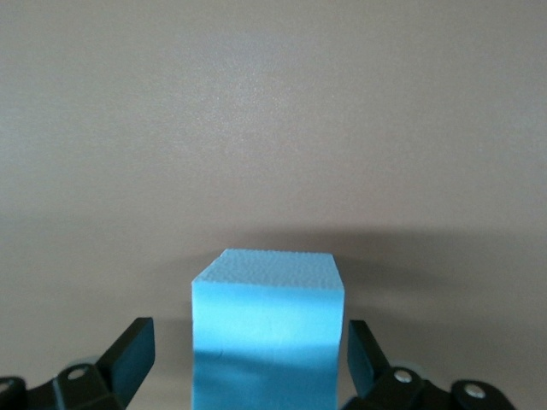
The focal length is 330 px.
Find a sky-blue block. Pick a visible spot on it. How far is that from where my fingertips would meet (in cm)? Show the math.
Where the fingertips would meet: at (253, 326), depth ≈ 16.4 cm
Sky-blue block: at (268, 307), depth ≈ 12.6 cm
Ahead = object depth − fingertip depth = 12.6 − 16.4 = -3.8 cm
Right of the fingertips ≈ 0.8 cm
Down from the fingertips ≈ -2.1 cm
Straight-line distance = √(ahead² + right² + down²) = √((-3.8)² + 0.8² + (-2.1)²) = 4.4 cm
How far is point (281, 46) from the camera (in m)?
0.172
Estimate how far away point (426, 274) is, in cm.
17.4
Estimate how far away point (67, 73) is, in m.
0.183
